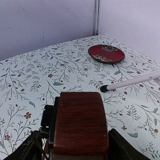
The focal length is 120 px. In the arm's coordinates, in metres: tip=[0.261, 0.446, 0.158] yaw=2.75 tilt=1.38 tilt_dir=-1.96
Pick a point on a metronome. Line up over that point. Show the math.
Metronome: pixel (81, 124)
Spot straight below the gripper: (74, 136)
Gap right in the picture: about 0.004 m
Gap up in the picture: about -0.016 m (as if seen from straight overhead; perspective puts the point's pixel above the landing spot)
Picture right, in the arm's axes = (cos(yaw), sin(yaw)) = (cos(2.75), sin(2.75)) = (-0.924, 0.382)
Picture up, in the arm's axes = (-sin(yaw), cos(yaw)) = (-0.382, -0.924)
Move = gap right * picture right + gap up * picture up = 0.004 * (-0.924, 0.382) + (-0.016) * (-0.382, -0.924) = (0.002, 0.016) m
Goal = tip + move = (0.261, 0.446) + (0.002, 0.016) = (0.263, 0.462) m
Length of the move = sqrt(0.002^2 + 0.016^2) = 0.016 m
Lined up to begin with (within 0.02 m)? 0.016 < 0.02, so yes
